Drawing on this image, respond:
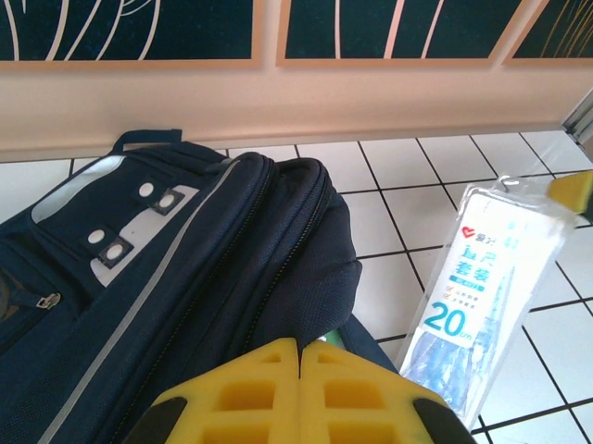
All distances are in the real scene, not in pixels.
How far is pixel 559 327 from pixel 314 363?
46.8cm

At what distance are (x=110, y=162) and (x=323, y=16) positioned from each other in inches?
11.72

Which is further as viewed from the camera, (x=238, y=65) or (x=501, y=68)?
(x=501, y=68)

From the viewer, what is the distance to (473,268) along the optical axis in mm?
301

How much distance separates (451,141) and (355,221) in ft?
0.820

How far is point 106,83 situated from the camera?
1.455ft

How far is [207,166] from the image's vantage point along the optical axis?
39.9cm

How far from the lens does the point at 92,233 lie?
13.30 inches

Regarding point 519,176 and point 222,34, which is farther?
point 519,176

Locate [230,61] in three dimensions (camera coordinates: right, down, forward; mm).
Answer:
(-81, -203, 455)

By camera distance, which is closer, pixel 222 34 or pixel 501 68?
pixel 222 34

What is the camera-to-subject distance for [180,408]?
0.062 meters

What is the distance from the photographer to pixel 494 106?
61.8 cm

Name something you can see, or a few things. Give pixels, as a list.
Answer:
- backpack (232, 240)

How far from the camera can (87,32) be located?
393mm

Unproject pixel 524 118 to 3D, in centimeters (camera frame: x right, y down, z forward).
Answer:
(41.6, -19.0, 65.6)

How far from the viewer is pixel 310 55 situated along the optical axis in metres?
0.473
